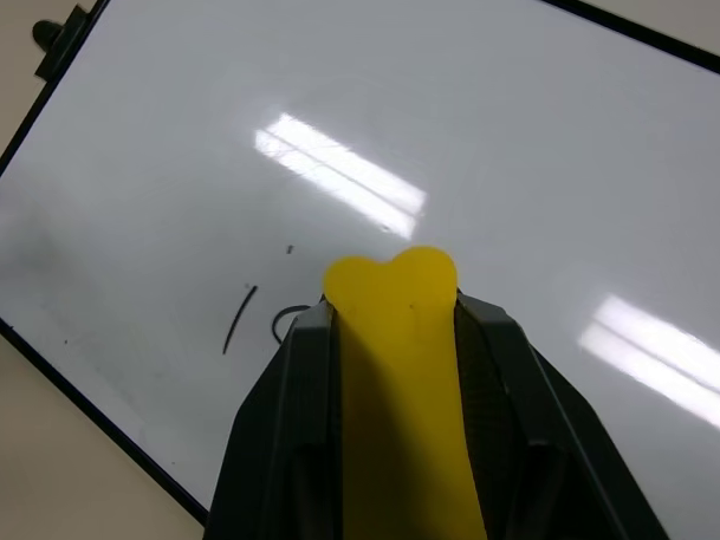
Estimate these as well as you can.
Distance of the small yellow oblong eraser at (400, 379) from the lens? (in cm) Maybe 8.8 cm.
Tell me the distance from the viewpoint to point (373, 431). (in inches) I'd estimate 3.4 in.
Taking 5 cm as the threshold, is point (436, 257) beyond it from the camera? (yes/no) Yes.
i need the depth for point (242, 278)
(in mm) It's roughly 178 mm from the lens.
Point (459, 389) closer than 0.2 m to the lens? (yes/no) Yes.
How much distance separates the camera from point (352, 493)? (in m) That's 0.084 m.
